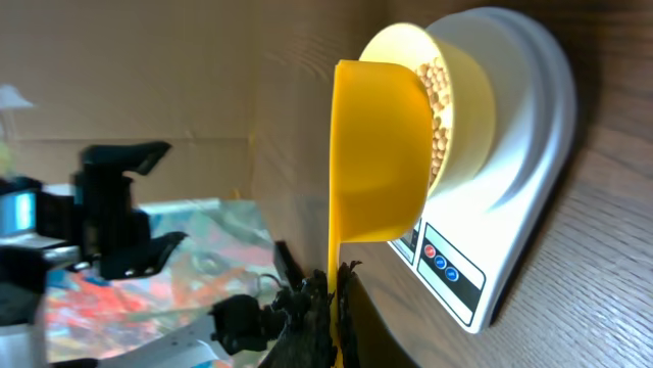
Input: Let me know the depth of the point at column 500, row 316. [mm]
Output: 243 mm
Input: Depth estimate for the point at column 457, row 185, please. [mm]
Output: 202 mm
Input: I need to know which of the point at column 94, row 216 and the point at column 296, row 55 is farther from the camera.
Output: the point at column 296, row 55
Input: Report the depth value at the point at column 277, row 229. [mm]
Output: 828 mm
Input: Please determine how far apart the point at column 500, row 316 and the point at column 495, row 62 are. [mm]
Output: 179 mm
